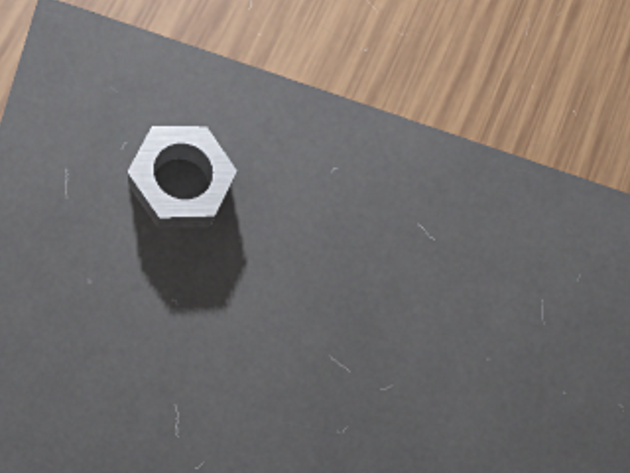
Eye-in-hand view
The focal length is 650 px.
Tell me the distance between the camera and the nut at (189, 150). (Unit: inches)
approx. 11.4 in
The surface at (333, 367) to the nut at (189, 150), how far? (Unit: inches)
approx. 4.5 in
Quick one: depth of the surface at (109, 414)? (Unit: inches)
approx. 10.6 in
